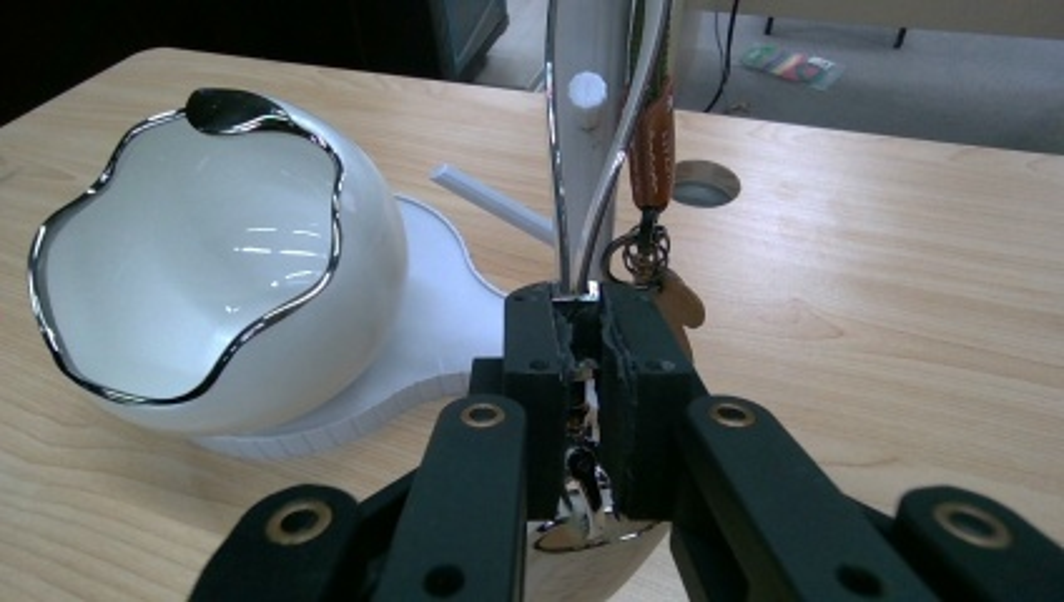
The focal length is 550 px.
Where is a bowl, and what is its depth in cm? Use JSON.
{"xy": [219, 262], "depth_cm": 25.2}
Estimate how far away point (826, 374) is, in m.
0.245
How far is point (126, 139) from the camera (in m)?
0.216
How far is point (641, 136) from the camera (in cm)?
14.8
